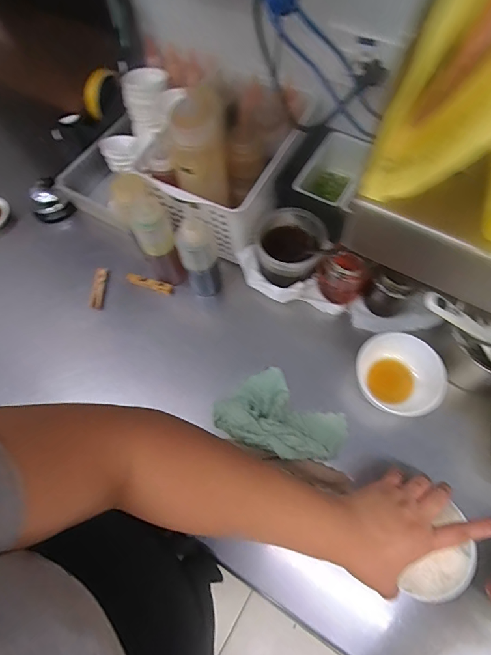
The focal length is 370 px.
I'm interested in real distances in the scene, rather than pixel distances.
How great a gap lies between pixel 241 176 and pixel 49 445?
1.290 ft

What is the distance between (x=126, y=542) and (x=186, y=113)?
747 mm

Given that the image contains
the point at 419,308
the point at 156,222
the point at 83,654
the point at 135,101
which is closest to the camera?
the point at 83,654

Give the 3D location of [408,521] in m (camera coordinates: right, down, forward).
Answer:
(0.153, 0.181, 0.351)

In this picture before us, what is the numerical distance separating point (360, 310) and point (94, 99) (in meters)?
0.561

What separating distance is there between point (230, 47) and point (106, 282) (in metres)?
0.412

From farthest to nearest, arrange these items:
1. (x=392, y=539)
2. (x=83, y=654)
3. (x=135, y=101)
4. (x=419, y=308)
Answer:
1. (x=135, y=101)
2. (x=419, y=308)
3. (x=392, y=539)
4. (x=83, y=654)

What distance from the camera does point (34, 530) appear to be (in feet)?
0.674

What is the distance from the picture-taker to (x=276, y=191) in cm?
54.5

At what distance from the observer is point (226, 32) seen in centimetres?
56.2

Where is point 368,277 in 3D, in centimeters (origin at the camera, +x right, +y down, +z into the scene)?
(16.9, -6.9, 51.2)

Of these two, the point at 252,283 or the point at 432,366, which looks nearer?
the point at 432,366

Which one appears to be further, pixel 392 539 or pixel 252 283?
pixel 252 283

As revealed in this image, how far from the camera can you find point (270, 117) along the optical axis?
19.64 inches

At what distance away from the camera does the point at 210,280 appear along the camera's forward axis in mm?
556

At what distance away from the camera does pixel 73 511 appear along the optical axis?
0.743 ft

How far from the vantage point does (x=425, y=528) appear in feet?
1.155

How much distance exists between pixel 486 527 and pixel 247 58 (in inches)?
27.35

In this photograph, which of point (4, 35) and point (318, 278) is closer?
point (318, 278)

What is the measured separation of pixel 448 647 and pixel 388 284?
0.897 m

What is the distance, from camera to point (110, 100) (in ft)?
2.120

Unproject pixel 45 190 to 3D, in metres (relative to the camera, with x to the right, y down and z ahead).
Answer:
(-0.337, -0.231, 0.632)

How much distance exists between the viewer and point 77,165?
0.629 metres
